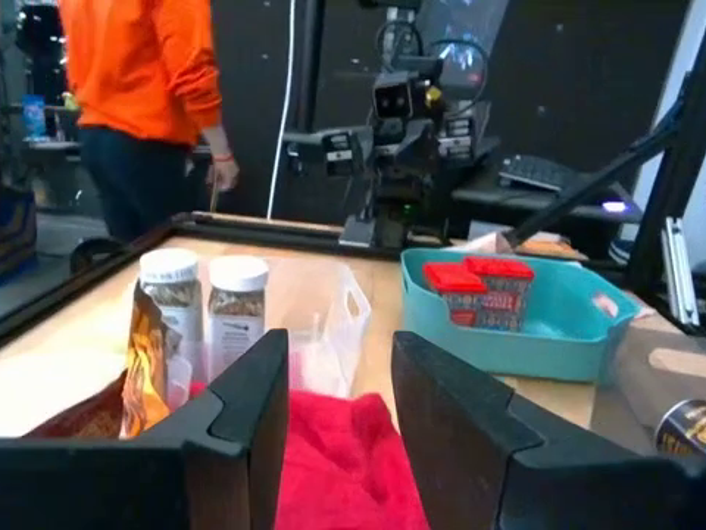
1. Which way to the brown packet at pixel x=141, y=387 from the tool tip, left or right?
left
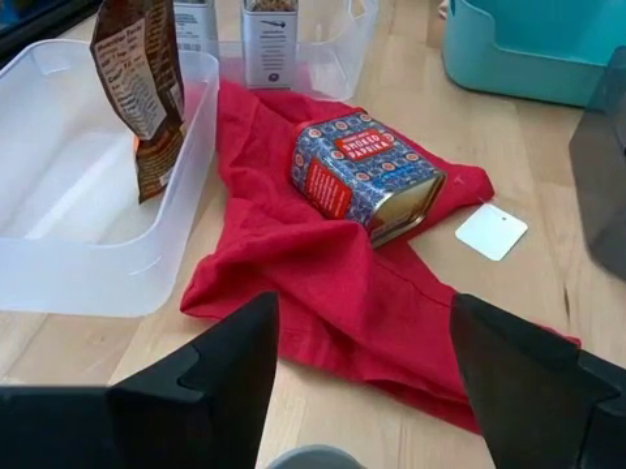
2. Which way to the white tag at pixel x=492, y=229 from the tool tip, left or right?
right
